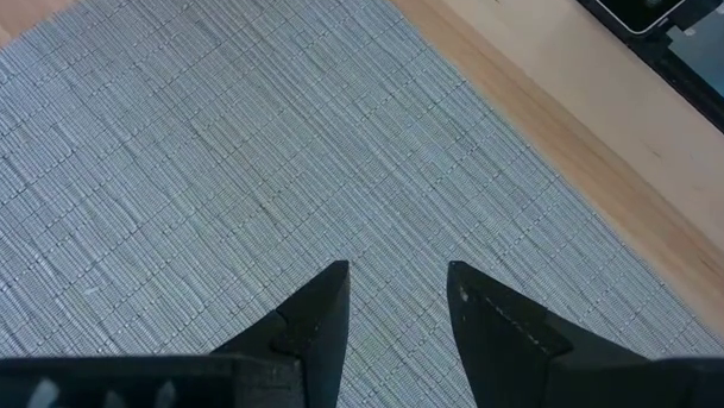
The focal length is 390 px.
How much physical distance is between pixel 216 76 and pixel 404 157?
0.116m

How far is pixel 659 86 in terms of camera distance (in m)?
0.243

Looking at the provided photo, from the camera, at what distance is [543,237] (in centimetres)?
21.5

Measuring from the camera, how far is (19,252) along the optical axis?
192 mm

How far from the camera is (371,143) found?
0.714ft

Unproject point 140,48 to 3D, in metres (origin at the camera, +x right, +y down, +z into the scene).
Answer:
(-0.125, -0.088, 0.219)

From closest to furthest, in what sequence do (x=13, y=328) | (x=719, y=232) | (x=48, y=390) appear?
(x=48, y=390)
(x=13, y=328)
(x=719, y=232)

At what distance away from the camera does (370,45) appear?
0.230 metres

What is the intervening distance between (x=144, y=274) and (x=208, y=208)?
0.045 meters

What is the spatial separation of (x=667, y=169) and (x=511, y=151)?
0.100 meters

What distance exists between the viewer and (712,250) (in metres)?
0.223

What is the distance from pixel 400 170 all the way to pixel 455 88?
62 millimetres

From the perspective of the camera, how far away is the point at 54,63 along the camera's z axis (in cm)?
21.3

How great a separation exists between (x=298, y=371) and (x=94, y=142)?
20.9cm

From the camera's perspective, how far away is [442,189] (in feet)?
0.708

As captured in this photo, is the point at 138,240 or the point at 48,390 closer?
the point at 48,390

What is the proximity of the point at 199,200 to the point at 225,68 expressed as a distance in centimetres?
7.7

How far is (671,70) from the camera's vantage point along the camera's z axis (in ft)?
0.792

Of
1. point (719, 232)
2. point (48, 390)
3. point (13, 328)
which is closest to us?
point (48, 390)

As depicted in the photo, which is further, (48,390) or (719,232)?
(719,232)

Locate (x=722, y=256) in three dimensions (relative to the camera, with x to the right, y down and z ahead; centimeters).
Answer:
(21.2, 3.1, 22.3)

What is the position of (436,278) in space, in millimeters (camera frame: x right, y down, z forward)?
(40, 40, 206)

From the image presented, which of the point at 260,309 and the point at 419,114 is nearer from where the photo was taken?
the point at 260,309
